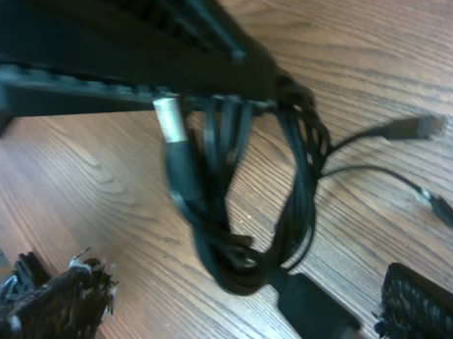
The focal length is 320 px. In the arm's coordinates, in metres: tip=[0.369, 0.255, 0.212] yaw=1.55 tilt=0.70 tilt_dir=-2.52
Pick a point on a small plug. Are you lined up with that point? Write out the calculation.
Small plug: pixel (414, 128)
Spot straight below the gripper: (357, 225)
Error right in the image ≈ 0.049 m
Error up in the image ≈ 0.083 m
Image right, in the arm's axes = (cos(yaw), sin(yaw)) = (cos(1.55), sin(1.55)) = (0.021, 1.000)
Image up, in the arm's axes = (-sin(yaw), cos(yaw)) = (-1.000, 0.021)
Move = error right × image right + error up × image up = 0.049 × (0.021, 1.000) + 0.083 × (-1.000, 0.021) = (-0.082, 0.051) m
Goal = tip + move = (0.369, 0.255) + (-0.082, 0.051) = (0.287, 0.306) m
Distance to move = √((-0.082)² + 0.051²) = 0.097 m
Lined up (within 0.02 m)? 0.097 ≥ 0.02, so no
